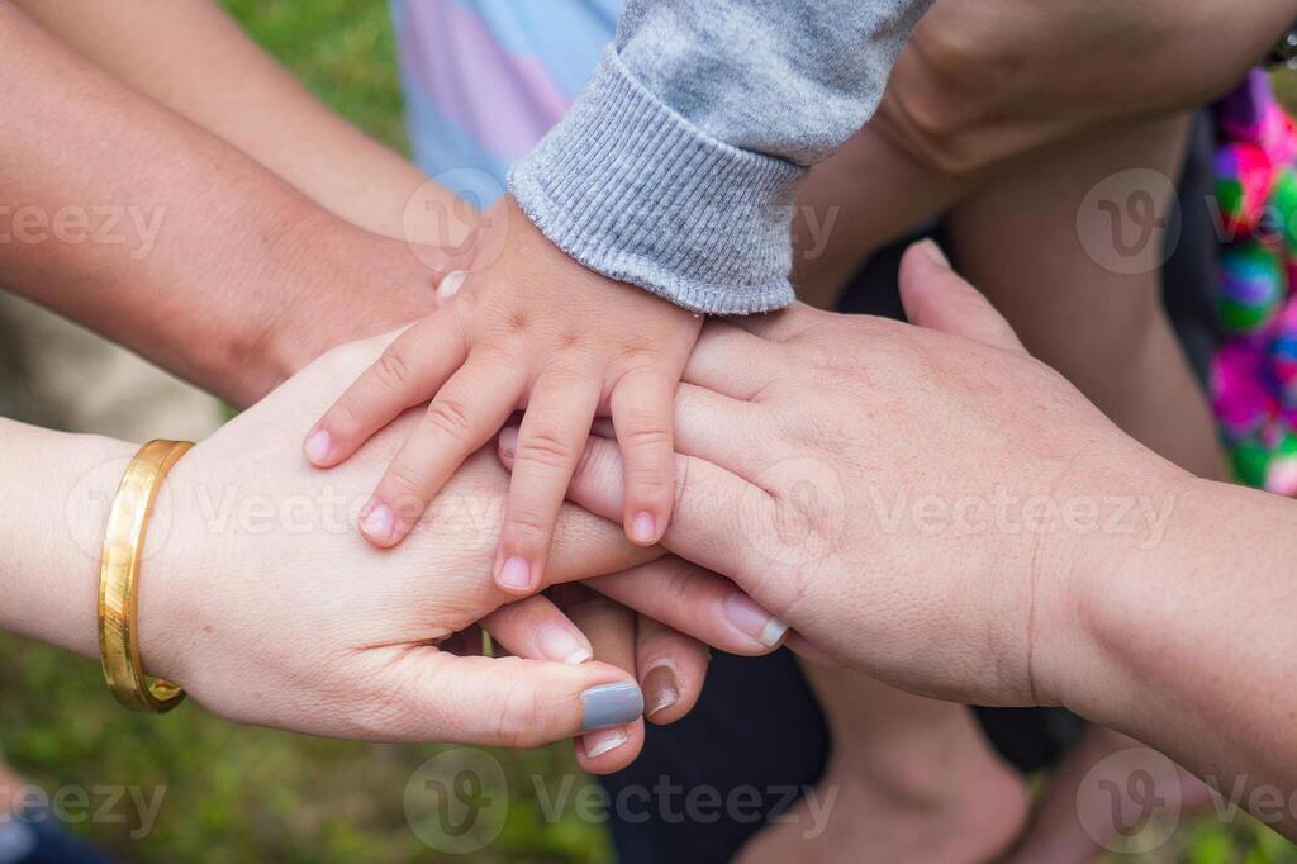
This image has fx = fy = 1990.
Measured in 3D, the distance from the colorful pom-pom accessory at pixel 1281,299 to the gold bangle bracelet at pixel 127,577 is 46.3 centimeters.
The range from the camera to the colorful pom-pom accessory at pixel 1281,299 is 76.3 centimeters.
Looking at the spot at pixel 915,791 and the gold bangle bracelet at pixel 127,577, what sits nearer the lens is the gold bangle bracelet at pixel 127,577.
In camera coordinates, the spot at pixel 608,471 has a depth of 59.1 centimeters.
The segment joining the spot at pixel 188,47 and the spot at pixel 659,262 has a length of 21.2 centimeters.
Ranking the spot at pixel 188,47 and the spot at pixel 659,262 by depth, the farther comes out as the spot at pixel 188,47.
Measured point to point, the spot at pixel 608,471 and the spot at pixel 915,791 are 20.7 centimeters apart.
